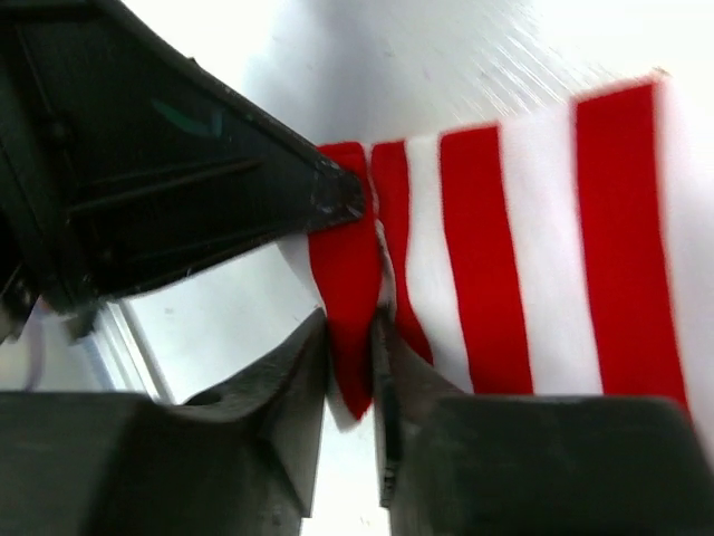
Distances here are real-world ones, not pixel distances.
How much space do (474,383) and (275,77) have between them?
13.3cm

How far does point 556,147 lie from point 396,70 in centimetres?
5.5

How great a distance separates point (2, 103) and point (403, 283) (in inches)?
4.08

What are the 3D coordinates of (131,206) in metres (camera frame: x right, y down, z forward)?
(-0.055, -0.014, 0.102)

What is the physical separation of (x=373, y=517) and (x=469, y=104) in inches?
6.17

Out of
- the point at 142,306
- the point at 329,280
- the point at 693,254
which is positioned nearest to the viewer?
the point at 693,254

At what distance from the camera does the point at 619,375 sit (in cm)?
10.7

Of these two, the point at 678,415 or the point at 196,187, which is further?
the point at 196,187

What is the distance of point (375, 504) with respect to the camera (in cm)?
17.2

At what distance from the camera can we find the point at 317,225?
0.126 meters

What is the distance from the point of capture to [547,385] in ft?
0.390

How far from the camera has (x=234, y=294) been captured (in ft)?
0.694

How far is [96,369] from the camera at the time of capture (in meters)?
0.357

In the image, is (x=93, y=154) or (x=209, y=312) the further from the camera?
(x=209, y=312)

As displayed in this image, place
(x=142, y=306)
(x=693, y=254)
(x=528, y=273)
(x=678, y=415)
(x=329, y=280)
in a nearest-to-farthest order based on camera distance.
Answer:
(x=678, y=415), (x=693, y=254), (x=528, y=273), (x=329, y=280), (x=142, y=306)

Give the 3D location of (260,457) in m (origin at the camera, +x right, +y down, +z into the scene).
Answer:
(-0.017, 0.031, 0.071)

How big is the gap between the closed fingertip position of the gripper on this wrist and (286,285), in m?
0.047

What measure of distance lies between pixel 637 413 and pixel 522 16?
10.7 cm

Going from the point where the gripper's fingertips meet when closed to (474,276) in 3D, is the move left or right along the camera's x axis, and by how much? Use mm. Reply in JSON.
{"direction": "right", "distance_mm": 36}

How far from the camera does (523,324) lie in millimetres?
120

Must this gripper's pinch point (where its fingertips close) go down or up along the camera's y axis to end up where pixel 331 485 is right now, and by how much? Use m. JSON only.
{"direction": "down", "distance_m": 0.076}

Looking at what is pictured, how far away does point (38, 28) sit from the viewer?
0.274ft

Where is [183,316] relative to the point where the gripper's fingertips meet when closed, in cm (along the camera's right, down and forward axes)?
(-9.9, 1.0, 10.0)

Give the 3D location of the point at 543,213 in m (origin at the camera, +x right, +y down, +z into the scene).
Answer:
(0.046, -0.013, 0.113)

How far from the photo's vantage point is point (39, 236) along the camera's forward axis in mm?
91

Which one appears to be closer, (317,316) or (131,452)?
(131,452)
